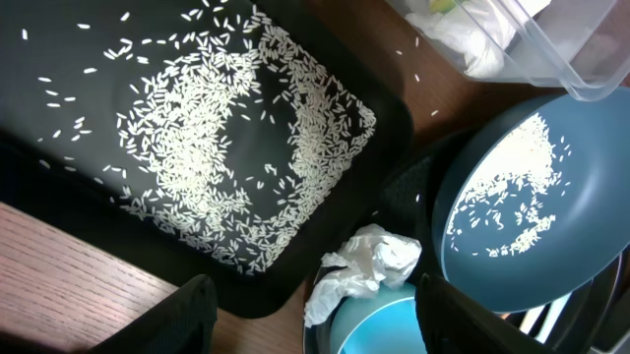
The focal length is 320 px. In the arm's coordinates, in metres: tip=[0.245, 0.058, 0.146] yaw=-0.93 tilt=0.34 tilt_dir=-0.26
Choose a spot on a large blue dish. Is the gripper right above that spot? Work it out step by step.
Large blue dish: pixel (513, 283)
Where the gripper would land: (262, 174)
Offset right in the picture ~ 0.233 m
Offset up in the picture ~ -0.115 m
Picture right, in the arm's axes = (cos(yaw), sin(yaw)) = (cos(-0.93), sin(-0.93)) = (0.598, -0.802)
Picture up, in the arm's axes = (-sin(yaw), cos(yaw)) = (0.802, 0.598)
Move = offset right * picture right + offset up * picture up = 0.233 * (0.598, -0.802) + (-0.115) * (0.802, 0.598) = (0.047, -0.256) m
New position = tip + move = (0.245, 0.058) + (0.047, -0.256) = (0.292, -0.198) m
Distance to move = sqrt(0.047**2 + (-0.256)**2) = 0.260 m
Lined up (within 0.02 m)? 0.260 >= 0.02, so no
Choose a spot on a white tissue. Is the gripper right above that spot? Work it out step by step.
White tissue: pixel (379, 255)
Where the gripper would land: (262, 174)
Offset right in the picture ~ 0.085 m
Offset up in the picture ~ -0.062 m
Picture right, in the arm's axes = (cos(yaw), sin(yaw)) = (cos(-0.93), sin(-0.93)) = (0.598, -0.802)
Picture up, in the arm's axes = (-sin(yaw), cos(yaw)) = (0.802, 0.598)
Move = offset right * picture right + offset up * picture up = 0.085 * (0.598, -0.802) + (-0.062) * (0.802, 0.598) = (0.001, -0.105) m
New position = tip + move = (0.245, 0.058) + (0.001, -0.105) = (0.246, -0.047) m
Distance to move = sqrt(0.001**2 + (-0.105)**2) = 0.105 m
Lined up (within 0.02 m)? 0.105 >= 0.02, so no
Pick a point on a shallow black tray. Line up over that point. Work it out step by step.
Shallow black tray: pixel (57, 196)
Where the gripper would land: (262, 174)
Offset right in the picture ~ -0.128 m
Offset up in the picture ~ -0.006 m
Picture right, in the arm's axes = (cos(yaw), sin(yaw)) = (cos(-0.93), sin(-0.93)) = (0.598, -0.802)
Picture up, in the arm's axes = (-sin(yaw), cos(yaw)) = (0.802, 0.598)
Move = offset right * picture right + offset up * picture up = -0.128 * (0.598, -0.802) + (-0.006) * (0.802, 0.598) = (-0.081, 0.099) m
New position = tip + move = (0.245, 0.058) + (-0.081, 0.099) = (0.164, 0.157) m
Distance to move = sqrt((-0.081)**2 + 0.099**2) = 0.128 m
Lined up to begin with (within 0.02 m)? 0.128 >= 0.02, so no
